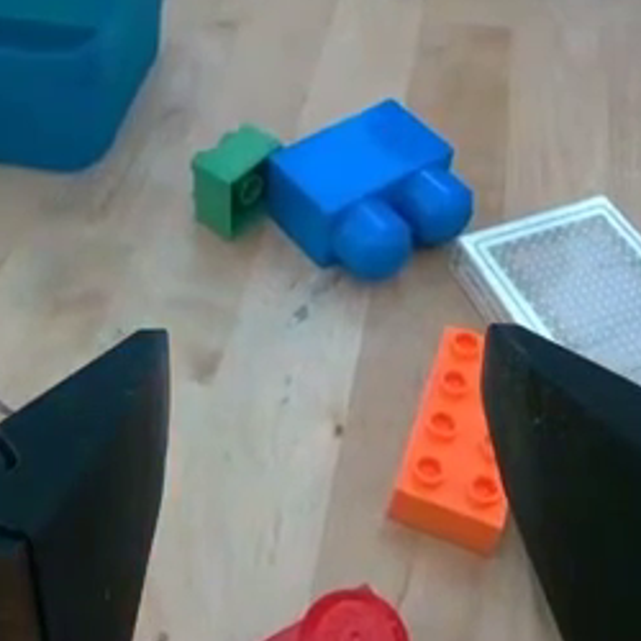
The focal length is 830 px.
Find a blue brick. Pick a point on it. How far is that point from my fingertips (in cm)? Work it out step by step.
Where the fingertips would meet: at (321, 353), depth ~ 11.0 cm
Blue brick: at (367, 196), depth ~ 30.7 cm
Ahead = object depth - fingertip depth = 30.7 - 11.0 = 19.7 cm
Right of the fingertips ~ 3.5 cm
Down from the fingertips ~ -2.4 cm
Total distance = sqrt(ahead**2 + right**2 + down**2) = sqrt(19.7**2 + 3.5**2 + (-2.4)**2) = 20.2 cm
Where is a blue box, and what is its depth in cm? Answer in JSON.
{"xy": [14, 96], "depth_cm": 32.8}
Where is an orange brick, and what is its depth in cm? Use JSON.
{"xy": [447, 503], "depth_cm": 23.4}
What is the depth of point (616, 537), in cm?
7.4
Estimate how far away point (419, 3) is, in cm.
45.6
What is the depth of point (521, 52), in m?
0.423
